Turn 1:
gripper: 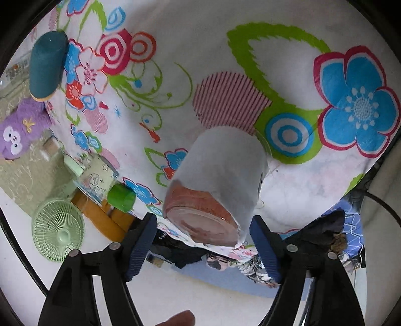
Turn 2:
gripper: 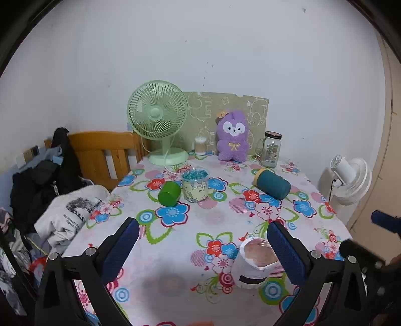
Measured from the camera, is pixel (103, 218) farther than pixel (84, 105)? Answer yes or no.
no
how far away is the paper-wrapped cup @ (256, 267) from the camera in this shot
17 cm
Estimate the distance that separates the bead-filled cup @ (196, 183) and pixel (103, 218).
26 cm
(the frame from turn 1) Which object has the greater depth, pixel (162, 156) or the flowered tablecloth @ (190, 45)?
pixel (162, 156)
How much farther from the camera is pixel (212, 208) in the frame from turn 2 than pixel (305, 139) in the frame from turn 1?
29 cm
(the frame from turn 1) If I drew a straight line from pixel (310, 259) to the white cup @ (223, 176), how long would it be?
7 cm
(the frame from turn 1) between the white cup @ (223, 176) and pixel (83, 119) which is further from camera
pixel (83, 119)
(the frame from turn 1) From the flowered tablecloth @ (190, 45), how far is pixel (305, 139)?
11 cm
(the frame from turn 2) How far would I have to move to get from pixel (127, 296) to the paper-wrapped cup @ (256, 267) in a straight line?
21 cm
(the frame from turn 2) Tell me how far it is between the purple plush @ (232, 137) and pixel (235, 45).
44 cm
